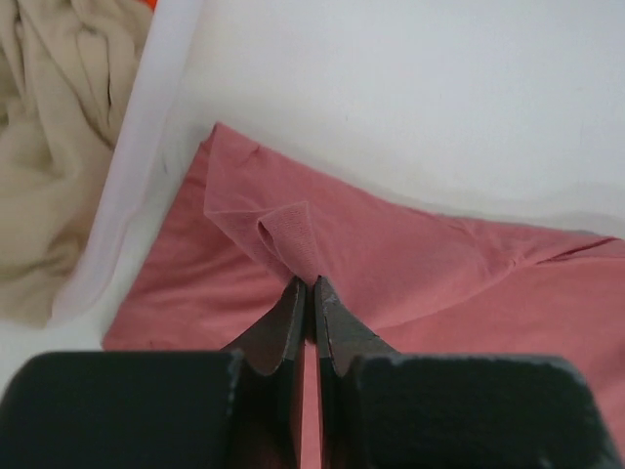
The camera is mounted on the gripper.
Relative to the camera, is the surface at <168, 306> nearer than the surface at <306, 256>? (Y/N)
N.
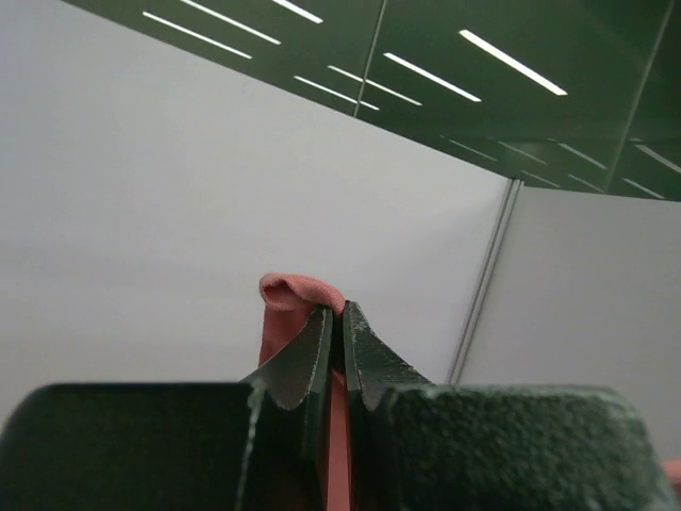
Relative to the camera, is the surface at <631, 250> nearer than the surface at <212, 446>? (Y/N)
N.
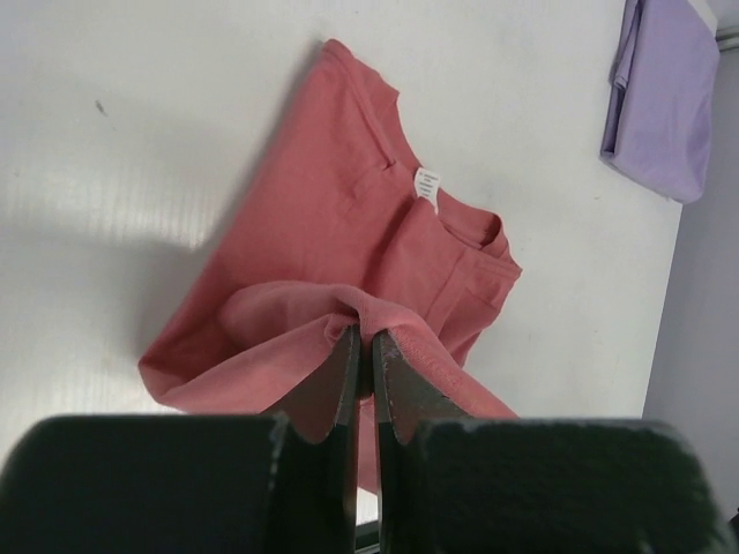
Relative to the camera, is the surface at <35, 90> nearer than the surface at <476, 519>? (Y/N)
N.
